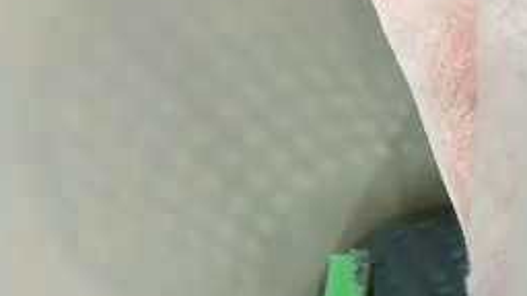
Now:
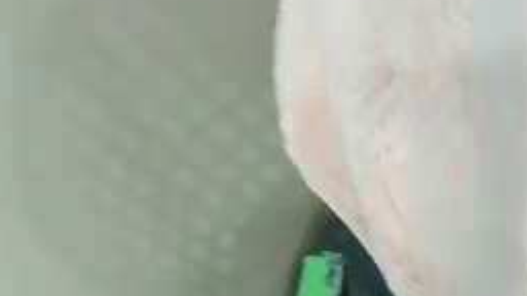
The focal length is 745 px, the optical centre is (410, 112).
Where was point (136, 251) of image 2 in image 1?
[157, 255]
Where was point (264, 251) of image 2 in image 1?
[290, 262]
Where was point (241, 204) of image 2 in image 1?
[269, 213]
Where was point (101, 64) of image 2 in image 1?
[129, 60]
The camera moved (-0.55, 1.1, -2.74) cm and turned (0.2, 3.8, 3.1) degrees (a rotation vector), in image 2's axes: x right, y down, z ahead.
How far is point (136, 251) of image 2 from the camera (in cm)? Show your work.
In image 1: (157, 255)
Lens distortion: too large to triangulate
Depth ≈ 50.2 cm
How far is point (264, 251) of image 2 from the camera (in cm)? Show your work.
In image 1: (290, 262)
Lens distortion: small
With the camera's turn undone = (290, 262) rotated by (-0.2, -3.8, -3.1) degrees = (247, 274)
Shift in y = 274 - 251 = 23 px
Pixels from centre = 274 - 112 = 162 px
Depth = (focal length * move down - pixels from centre * move ahead) / shift = (745 * 1.1 - 162 * (-2.74)) / 23 = (819.5 - (-443.88)) / 23 = 1263.38 / 23 = 54.9 cm
